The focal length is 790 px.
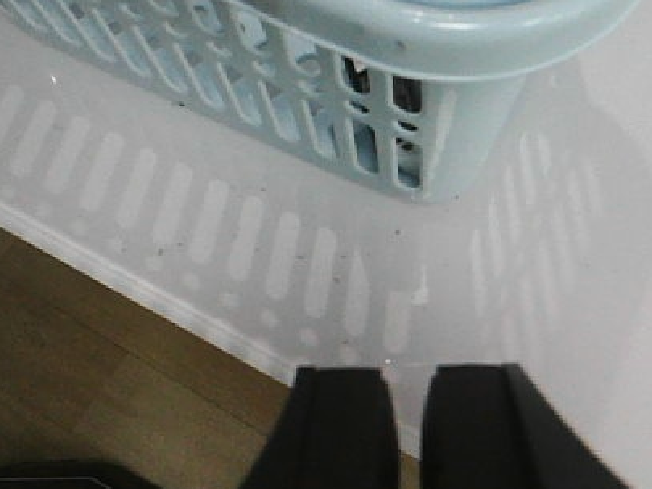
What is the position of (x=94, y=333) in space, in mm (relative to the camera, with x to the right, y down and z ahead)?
(-338, 130, 1211)

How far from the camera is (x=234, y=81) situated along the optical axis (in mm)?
332

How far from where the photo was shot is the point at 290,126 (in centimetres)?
35.5

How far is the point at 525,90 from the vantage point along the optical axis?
1.278ft

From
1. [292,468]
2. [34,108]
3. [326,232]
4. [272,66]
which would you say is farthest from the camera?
[34,108]

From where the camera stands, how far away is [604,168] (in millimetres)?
372

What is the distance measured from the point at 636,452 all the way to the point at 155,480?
913mm

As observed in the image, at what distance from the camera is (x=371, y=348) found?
0.349m

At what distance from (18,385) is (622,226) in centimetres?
103.1

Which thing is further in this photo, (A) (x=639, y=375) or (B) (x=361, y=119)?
(A) (x=639, y=375)

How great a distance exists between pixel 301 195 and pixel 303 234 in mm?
20

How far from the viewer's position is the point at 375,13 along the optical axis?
0.611 ft

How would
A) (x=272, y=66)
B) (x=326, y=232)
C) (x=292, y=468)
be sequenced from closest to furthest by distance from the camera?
1. (x=292, y=468)
2. (x=272, y=66)
3. (x=326, y=232)

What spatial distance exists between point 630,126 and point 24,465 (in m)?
1.016

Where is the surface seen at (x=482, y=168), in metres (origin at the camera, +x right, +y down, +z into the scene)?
(0.068, -0.033, 0.342)

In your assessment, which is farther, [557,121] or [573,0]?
[557,121]

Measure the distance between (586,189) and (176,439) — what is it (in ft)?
2.949

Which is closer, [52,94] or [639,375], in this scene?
[639,375]

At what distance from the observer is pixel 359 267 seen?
36.2 centimetres

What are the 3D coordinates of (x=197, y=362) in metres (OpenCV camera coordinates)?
(-0.186, 0.171, 1.185)

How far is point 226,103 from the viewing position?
359 millimetres

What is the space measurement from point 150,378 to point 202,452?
13.2 cm

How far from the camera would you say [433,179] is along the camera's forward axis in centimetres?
32.8
